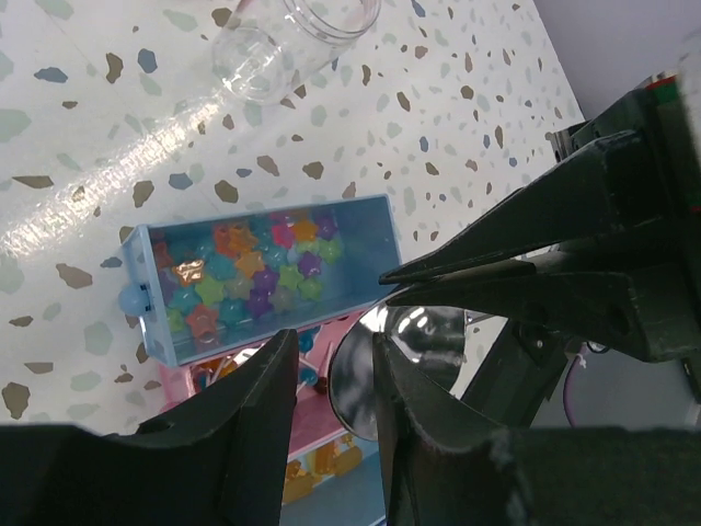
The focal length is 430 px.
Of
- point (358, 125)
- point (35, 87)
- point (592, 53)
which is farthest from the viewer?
point (592, 53)

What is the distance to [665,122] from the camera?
0.09 metres

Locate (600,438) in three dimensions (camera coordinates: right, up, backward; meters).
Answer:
(0.019, -0.014, -0.033)

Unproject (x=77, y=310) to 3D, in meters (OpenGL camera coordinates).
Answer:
(-0.169, -0.027, -0.256)

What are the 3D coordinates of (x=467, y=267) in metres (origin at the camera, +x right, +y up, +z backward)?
(0.041, -0.001, -0.158)

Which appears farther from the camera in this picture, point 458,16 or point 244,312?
point 458,16

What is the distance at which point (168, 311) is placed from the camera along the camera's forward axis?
0.28m

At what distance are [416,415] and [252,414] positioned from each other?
31mm

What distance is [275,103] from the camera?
0.33 metres

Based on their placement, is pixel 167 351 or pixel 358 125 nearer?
pixel 167 351

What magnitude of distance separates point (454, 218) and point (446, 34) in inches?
7.73

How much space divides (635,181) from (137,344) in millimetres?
281

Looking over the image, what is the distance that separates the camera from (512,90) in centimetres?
51.5

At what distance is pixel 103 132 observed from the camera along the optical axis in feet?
0.87

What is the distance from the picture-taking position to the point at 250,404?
0.270 feet

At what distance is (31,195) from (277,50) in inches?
6.55

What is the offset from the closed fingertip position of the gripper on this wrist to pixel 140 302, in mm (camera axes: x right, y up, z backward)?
(-112, 4, -87)

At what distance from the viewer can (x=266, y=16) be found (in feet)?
0.78

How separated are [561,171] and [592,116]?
2.166 feet

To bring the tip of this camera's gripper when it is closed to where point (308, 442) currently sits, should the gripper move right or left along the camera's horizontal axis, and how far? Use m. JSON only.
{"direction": "left", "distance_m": 0.022}

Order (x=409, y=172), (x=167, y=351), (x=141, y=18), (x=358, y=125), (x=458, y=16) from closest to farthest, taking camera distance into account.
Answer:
(x=167, y=351)
(x=141, y=18)
(x=358, y=125)
(x=409, y=172)
(x=458, y=16)

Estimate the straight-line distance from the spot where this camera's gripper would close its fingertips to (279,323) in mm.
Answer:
135

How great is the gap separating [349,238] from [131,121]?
17.4cm

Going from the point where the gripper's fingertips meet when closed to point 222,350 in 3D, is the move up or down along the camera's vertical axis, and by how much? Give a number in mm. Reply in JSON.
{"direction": "down", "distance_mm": 21}

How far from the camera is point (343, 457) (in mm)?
351

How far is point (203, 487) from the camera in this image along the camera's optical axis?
5.5cm

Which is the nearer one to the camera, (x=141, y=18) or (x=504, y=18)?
(x=141, y=18)
